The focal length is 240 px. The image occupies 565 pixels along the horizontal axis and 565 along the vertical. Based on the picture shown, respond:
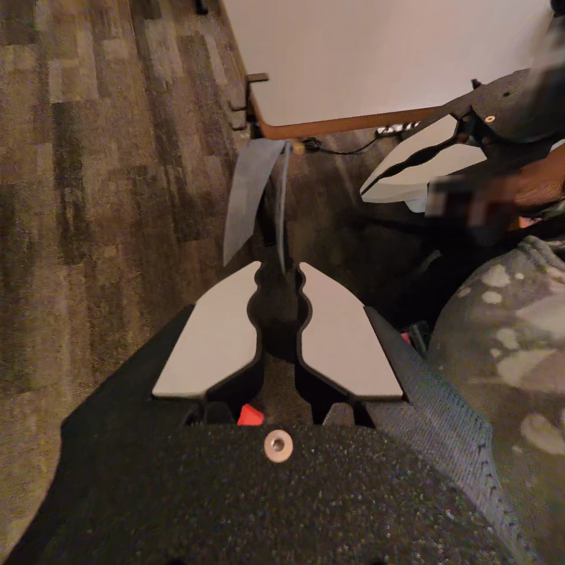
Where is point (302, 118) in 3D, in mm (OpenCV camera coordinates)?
(40, -323, 466)

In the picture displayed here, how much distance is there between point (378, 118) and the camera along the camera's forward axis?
1.648 feet

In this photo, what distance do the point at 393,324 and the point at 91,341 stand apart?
1181 mm

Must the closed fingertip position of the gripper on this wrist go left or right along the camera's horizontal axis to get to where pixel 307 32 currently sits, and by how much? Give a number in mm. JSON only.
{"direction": "right", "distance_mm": 58}

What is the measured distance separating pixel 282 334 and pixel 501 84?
3.342 ft

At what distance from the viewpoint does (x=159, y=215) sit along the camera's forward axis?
120.6 centimetres

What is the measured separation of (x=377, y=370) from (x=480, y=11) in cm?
107.2

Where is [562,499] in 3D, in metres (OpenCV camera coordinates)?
(0.223, 0.173, 0.189)

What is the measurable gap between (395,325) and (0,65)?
2.450m

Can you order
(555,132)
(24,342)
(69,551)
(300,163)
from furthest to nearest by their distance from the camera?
(300,163)
(24,342)
(555,132)
(69,551)

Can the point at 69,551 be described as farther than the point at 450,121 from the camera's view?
No

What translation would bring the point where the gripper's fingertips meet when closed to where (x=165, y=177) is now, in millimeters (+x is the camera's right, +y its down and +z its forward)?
(-626, -556, 1128)

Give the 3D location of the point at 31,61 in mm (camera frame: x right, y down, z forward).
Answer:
(-1475, -1299, 1392)

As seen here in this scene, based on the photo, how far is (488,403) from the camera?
24.4 cm

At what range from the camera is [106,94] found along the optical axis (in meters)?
1.380

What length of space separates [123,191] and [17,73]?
101.9cm

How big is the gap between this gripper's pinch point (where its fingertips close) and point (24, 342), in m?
1.387

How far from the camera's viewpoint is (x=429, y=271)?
584mm

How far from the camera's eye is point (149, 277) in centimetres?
111.3

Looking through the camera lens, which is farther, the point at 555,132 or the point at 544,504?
the point at 544,504

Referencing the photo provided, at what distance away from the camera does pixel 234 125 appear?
1.398m

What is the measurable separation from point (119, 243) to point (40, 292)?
37.6cm

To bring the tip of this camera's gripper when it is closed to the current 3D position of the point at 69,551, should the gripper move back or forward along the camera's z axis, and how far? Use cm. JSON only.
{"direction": "back", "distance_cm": 10.7}

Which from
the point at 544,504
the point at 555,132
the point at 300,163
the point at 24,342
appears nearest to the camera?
the point at 555,132

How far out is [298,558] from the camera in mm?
36

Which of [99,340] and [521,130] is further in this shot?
[99,340]

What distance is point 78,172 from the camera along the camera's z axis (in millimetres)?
1222
